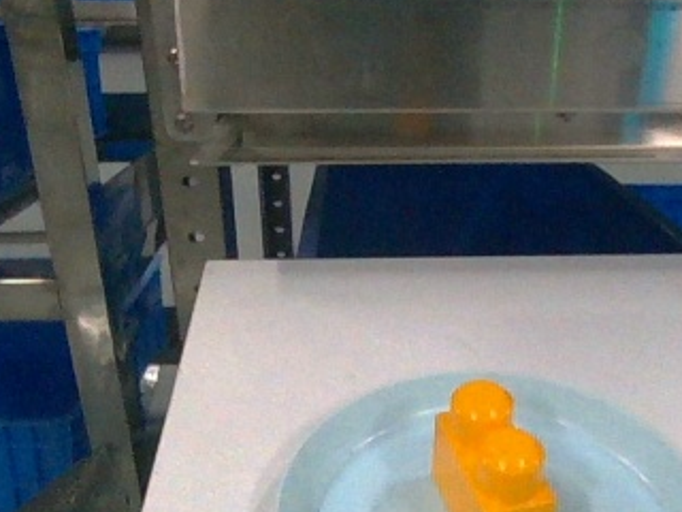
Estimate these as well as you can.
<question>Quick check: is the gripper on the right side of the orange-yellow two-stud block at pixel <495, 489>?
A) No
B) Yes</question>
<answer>A</answer>
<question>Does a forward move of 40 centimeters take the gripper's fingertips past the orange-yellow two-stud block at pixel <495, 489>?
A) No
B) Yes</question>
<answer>B</answer>
